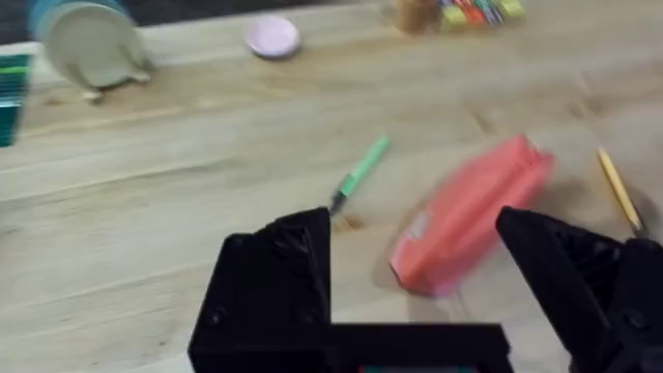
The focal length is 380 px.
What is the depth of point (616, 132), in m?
0.56
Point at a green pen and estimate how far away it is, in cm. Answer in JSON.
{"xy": [361, 172], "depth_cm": 49.8}
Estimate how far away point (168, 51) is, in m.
0.58
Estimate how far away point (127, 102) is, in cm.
53.8
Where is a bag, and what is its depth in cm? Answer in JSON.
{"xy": [467, 211], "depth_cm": 40.2}
